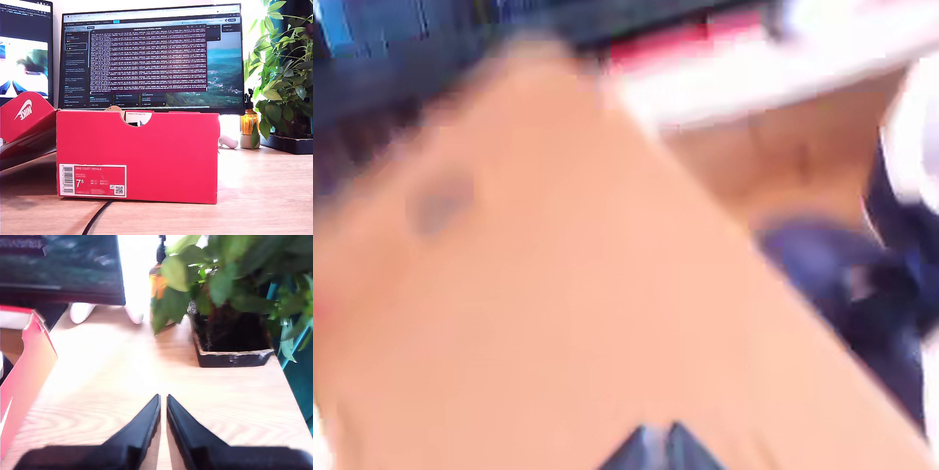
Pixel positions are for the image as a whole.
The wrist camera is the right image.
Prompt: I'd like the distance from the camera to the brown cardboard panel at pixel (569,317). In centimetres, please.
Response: 39.6 cm

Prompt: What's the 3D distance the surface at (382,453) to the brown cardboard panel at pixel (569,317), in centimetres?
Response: 10.3 cm

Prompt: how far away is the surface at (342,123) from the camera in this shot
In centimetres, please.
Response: 47.0 cm

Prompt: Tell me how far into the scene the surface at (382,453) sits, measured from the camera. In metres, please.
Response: 0.417 m

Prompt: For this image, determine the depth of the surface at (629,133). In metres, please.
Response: 0.432 m

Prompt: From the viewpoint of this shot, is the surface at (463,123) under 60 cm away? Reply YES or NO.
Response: YES

